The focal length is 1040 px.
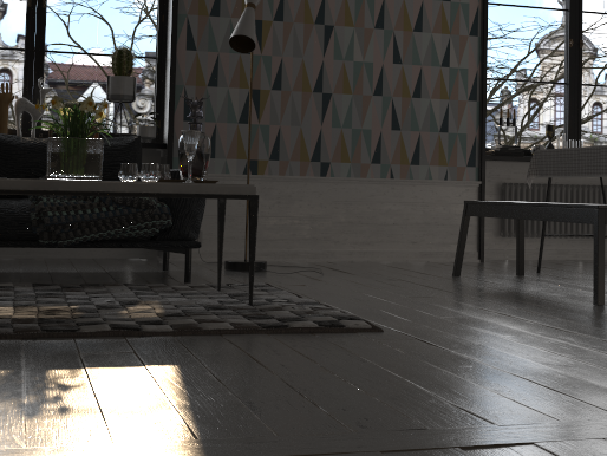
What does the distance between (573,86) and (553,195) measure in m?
0.88

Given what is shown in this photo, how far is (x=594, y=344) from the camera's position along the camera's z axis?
3494 mm

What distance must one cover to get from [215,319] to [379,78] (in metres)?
4.08

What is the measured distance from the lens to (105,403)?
242 cm

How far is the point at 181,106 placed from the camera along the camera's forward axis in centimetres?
713

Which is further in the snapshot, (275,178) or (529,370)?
(275,178)

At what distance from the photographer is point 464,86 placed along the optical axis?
7.66m

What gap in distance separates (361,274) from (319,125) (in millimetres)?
1512

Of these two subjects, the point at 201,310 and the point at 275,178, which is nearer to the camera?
the point at 201,310

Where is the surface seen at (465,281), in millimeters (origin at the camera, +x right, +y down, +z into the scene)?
(921, 303, 5933)

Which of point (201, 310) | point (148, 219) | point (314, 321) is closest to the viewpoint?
point (314, 321)

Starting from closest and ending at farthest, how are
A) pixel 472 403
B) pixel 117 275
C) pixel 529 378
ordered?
pixel 472 403 < pixel 529 378 < pixel 117 275

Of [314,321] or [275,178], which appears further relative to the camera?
[275,178]

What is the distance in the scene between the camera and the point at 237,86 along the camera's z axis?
7.22m

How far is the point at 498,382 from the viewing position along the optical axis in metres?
2.74

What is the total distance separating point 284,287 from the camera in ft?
17.5

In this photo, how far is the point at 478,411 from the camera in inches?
93.0

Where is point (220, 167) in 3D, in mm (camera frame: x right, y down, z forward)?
(-570, -421, 7215)

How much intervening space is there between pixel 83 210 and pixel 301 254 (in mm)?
2339

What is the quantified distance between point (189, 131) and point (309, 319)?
1.12 m

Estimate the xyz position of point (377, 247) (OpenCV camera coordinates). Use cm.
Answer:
(53, 14, 753)

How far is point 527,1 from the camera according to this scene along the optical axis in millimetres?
41500

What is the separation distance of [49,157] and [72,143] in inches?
4.3
